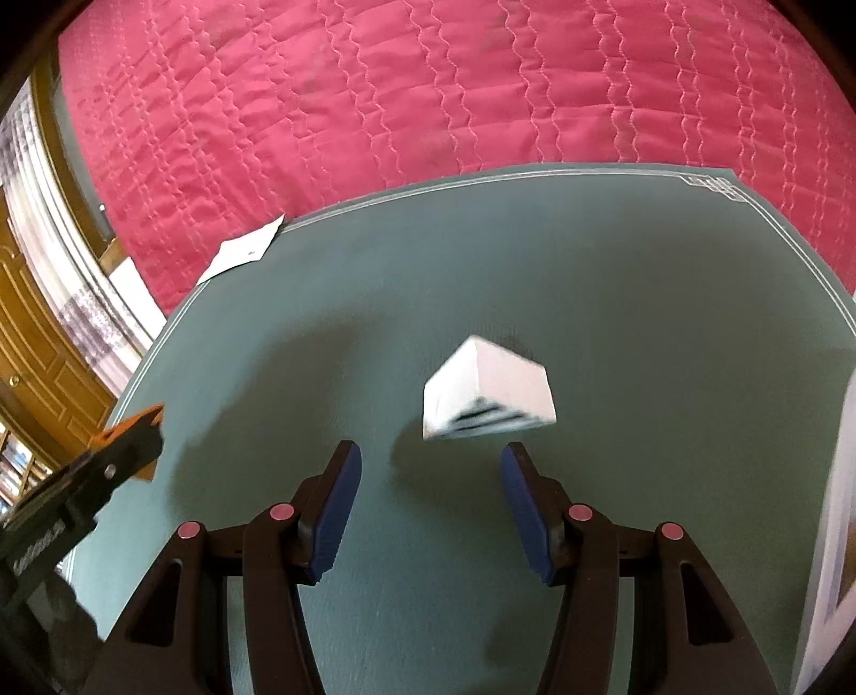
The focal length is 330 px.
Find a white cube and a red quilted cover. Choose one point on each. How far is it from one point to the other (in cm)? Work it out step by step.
White cube: at (486, 389), depth: about 12.2 cm
Red quilted cover: at (215, 116), depth: about 31.1 cm
Difference in the image plane: about 50.9 cm
Depth difference = 31.1 - 12.2 = 18.9 cm
Straight-line distance = sqrt(difference in the image plane^2 + depth difference^2) = sqrt(50.9^2 + 18.9^2) = 54.3 cm
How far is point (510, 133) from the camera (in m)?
0.308
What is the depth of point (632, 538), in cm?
6.6
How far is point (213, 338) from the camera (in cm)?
27.2
